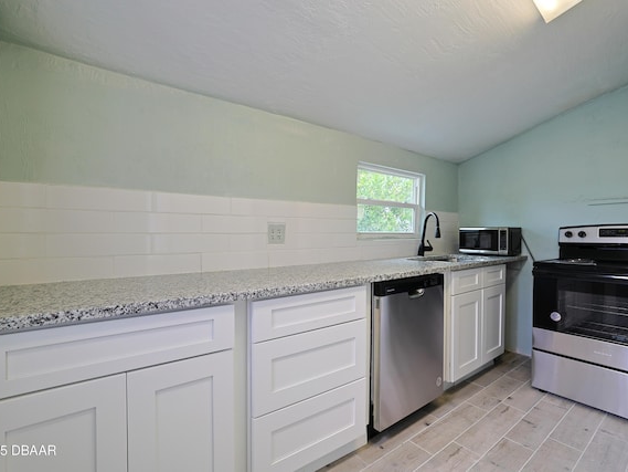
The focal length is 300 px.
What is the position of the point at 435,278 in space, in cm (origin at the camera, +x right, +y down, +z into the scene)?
(74, 25, 178)

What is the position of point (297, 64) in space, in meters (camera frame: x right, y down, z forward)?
(-0.08, -0.84, 1.46)

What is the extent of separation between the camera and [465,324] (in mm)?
2044

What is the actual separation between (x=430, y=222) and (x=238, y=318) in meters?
2.27

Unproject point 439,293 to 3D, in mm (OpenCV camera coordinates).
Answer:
(780, 355, 1815)

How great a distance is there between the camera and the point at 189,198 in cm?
154

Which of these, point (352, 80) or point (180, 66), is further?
point (352, 80)

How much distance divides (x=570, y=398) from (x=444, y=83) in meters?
2.17

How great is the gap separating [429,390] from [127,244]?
6.01ft

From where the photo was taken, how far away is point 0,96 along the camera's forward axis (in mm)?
1157

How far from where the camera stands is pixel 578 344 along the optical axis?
6.08 ft

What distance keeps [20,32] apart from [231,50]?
0.75 m

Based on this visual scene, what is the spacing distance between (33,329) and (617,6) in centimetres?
270

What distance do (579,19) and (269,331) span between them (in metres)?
2.14

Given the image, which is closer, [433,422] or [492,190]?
[433,422]

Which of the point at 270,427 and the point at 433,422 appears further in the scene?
the point at 433,422

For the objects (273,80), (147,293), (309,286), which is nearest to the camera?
(147,293)

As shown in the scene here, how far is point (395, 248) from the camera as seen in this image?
98.4 inches

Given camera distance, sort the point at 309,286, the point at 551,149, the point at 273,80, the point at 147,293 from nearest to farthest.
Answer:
the point at 147,293
the point at 309,286
the point at 273,80
the point at 551,149

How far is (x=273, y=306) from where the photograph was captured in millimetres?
1181

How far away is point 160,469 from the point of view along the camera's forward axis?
959 mm

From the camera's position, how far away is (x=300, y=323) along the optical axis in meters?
1.26

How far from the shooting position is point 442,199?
2901mm
